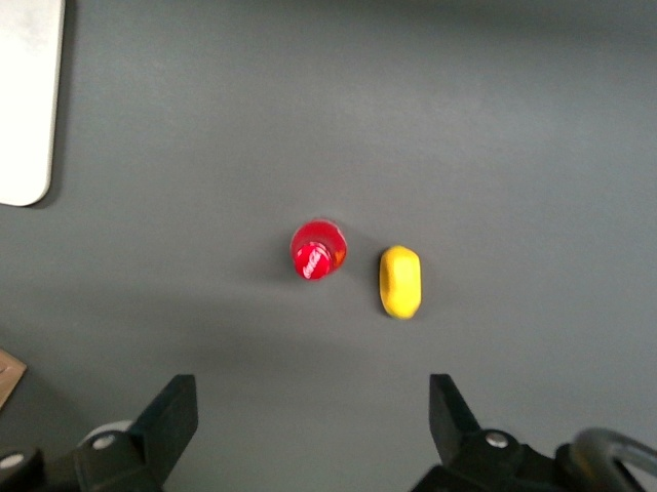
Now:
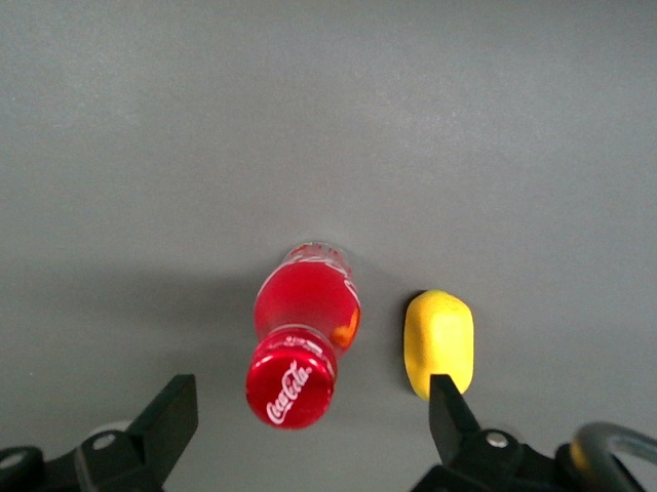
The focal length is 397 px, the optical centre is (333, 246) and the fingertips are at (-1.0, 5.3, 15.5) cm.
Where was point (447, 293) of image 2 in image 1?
[404, 247]
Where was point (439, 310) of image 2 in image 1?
[398, 256]
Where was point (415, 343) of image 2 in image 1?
[385, 279]
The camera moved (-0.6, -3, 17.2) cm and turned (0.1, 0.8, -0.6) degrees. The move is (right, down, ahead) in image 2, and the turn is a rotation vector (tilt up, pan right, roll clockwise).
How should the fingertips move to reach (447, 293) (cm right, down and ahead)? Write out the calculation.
Match in image 1: (404, 247)
Lens distortion: small
With the camera's turn undone = (404, 247) rotated by (-0.1, -0.8, 0.6) degrees = (398, 248)
Shift in x = 398 − 447 = -49 px
Pixels from centre = 398 − 333 = 65 px
Depth = (focal length × move right − pixels from centre × move ahead) ÷ shift = (397 × (-0.6) − 65 × 17.2) ÷ (-49) = (-238.2 − 1118) ÷ (-49) = -1356.2 ÷ (-49) = 27.7 cm
Right of the camera = (x − centre x) × depth ÷ focal length = (447 − 333) × 27.7 ÷ 397 = 8.0 cm
Down from the camera = (y − centre y) × depth ÷ focal length = (293 − 246) × 27.7 ÷ 397 = 3.3 cm
Offset = (right, down, depth) − fingertips = (8.0, 3.3, 27.7) − (-1.0, 5.3, 15.5) = (9.0, -2.0, 12.2) cm
Would the fingertips close on that exact spot? no
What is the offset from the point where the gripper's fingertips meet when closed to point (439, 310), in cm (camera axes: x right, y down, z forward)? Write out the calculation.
Match in image 1: (398, 256)
Lens distortion: small
With the camera's turn undone = (398, 256) rotated by (-0.1, -0.8, 0.6) degrees = (392, 257)
Shift in y = 257 − 310 = -53 px
Pixels from centre = 257 − 246 = 11 px
Depth = (focal length × move down − pixels from centre × move ahead) ÷ shift = (397 × (-3) − 11 × 17.2) ÷ (-53) = (-1191 − 189.2) ÷ (-53) = -1380.2 ÷ (-53) = 26.0 cm
Right of the camera = (x − centre x) × depth ÷ focal length = (439 − 333) × 26.0 ÷ 397 = 6.9 cm
Down from the camera = (y − centre y) × depth ÷ focal length = (310 − 246) × 26.0 ÷ 397 = 4.2 cm
Offset = (right, down, depth) − fingertips = (6.9, 4.2, 26.0) − (-1.0, 5.3, 15.5) = (7.9, -1.1, 10.5) cm
Would the fingertips close on that exact spot? no
